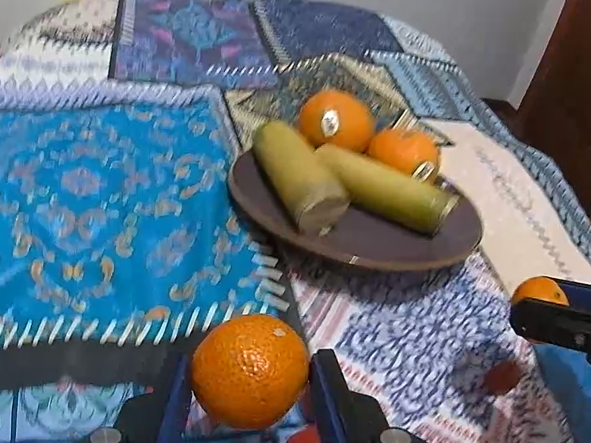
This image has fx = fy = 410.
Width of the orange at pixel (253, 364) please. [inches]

1.3 inches.

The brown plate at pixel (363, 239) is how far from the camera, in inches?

10.5 inches.

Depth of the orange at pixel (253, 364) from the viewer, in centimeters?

10.6 centimeters.

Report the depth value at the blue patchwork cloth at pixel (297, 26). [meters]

0.519 meters.

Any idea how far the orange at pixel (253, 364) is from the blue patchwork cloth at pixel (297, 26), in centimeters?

55.2 centimeters.

